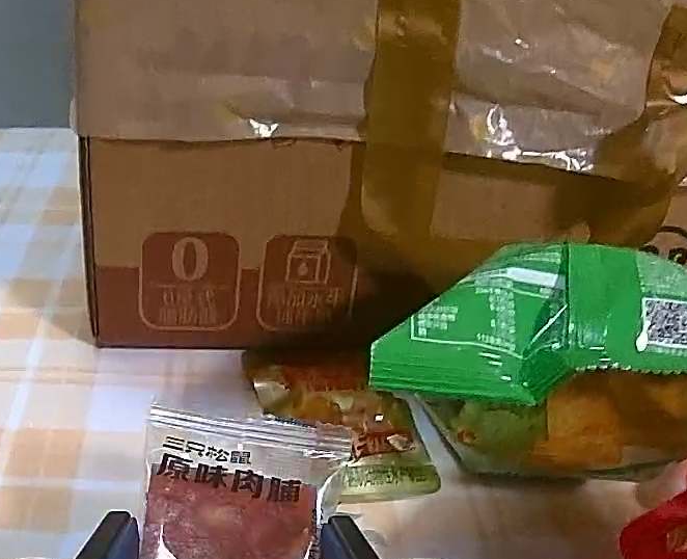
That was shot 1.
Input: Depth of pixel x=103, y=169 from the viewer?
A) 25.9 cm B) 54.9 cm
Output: A)
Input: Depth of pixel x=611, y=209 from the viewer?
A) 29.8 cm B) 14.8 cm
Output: A)
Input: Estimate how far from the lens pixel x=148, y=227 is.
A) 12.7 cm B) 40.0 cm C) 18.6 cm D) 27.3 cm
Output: D)
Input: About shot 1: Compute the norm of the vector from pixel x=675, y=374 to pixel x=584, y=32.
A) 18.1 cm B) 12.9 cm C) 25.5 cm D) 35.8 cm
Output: B)
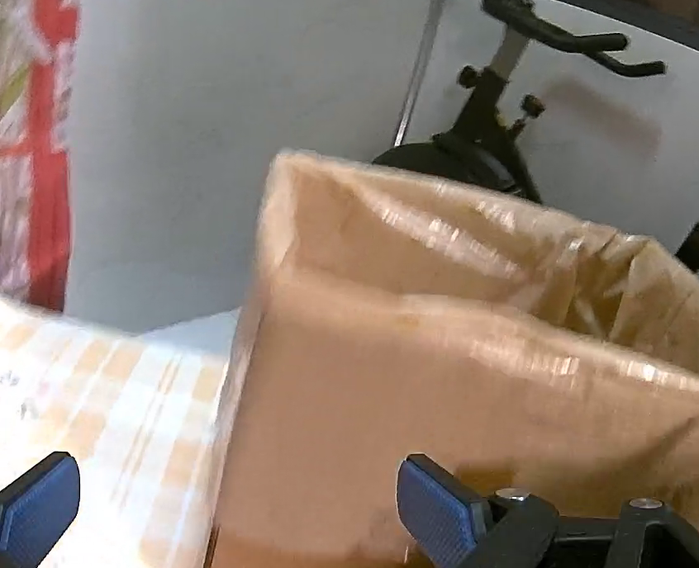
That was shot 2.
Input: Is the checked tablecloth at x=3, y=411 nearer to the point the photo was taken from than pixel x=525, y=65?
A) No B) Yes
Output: B)
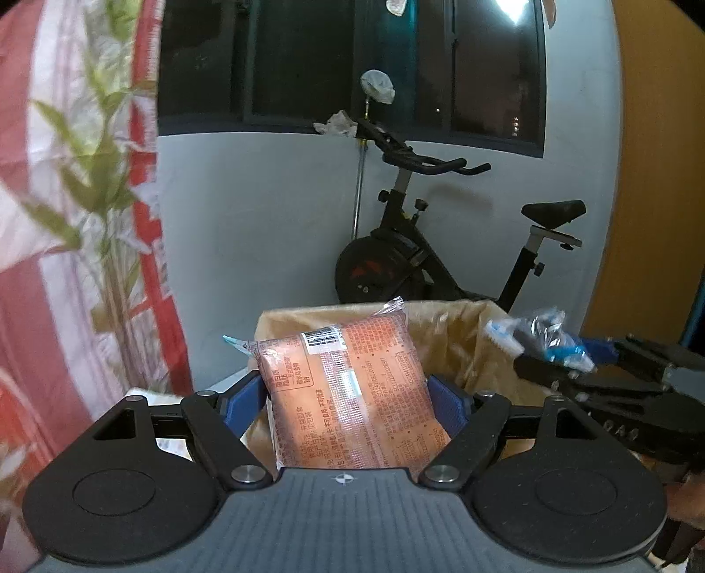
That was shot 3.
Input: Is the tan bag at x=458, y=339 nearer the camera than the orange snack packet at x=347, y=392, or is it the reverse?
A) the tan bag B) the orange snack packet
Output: B)
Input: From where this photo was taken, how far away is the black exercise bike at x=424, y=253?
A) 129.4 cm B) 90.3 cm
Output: A)
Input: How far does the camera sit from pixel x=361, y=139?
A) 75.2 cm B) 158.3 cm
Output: B)
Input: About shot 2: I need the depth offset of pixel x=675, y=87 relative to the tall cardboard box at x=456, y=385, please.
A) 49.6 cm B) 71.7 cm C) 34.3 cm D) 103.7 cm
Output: D)
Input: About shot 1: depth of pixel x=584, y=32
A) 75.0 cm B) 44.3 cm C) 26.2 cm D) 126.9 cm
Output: C)
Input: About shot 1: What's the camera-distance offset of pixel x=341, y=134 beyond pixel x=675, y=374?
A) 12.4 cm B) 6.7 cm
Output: B)
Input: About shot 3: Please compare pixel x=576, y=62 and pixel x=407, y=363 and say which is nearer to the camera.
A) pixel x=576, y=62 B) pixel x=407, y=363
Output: B)
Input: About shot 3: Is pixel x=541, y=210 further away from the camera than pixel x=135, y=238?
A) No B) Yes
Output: B)
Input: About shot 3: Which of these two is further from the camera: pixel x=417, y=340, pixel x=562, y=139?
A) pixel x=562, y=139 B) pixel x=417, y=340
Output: A)
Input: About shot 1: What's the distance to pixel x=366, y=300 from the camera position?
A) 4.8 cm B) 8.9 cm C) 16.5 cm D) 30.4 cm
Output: D)
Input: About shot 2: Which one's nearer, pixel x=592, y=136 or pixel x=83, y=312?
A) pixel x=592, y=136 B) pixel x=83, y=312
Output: B)
